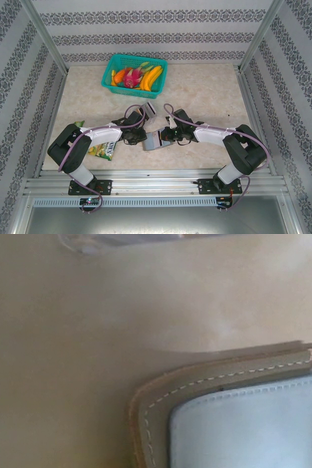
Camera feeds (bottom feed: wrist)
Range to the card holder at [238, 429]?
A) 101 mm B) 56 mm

A

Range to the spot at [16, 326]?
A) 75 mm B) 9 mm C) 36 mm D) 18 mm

A

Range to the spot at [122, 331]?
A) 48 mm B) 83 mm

B

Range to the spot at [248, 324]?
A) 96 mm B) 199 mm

A

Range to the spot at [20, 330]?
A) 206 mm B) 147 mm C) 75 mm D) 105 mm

C

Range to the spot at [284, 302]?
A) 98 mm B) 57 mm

A

